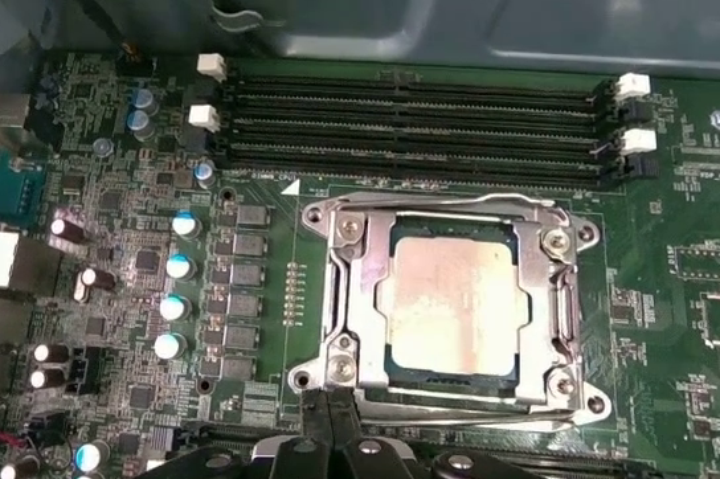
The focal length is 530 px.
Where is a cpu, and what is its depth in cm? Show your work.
Location: (454, 301)
Opposite edges: (379, 306), (526, 306)
Size in the image = 526 - 379 = 147 px
Real size: about 4.7 cm
Distance from the camera = focal length * real size / size in the image = 530 * 4.7 / 147 = 16.9 cm
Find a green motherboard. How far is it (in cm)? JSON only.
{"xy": [139, 282], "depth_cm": 18.4}
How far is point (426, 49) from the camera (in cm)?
19.5
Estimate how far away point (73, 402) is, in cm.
17.4
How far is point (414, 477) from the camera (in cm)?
10.6
